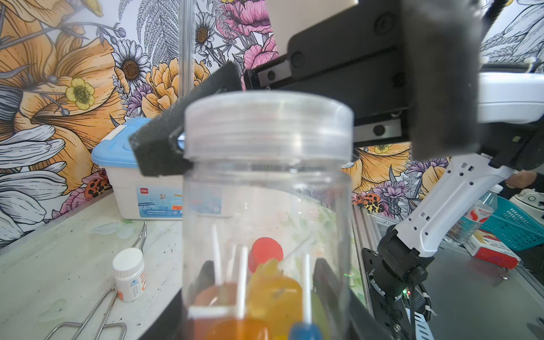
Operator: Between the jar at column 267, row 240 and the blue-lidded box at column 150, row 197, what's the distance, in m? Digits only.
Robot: 0.490
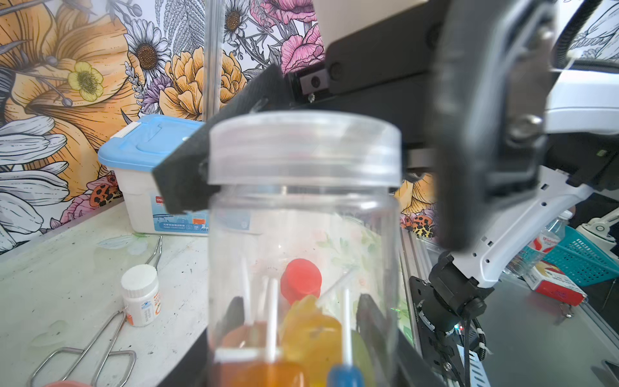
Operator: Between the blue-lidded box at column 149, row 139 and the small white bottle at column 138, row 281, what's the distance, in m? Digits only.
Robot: 0.267
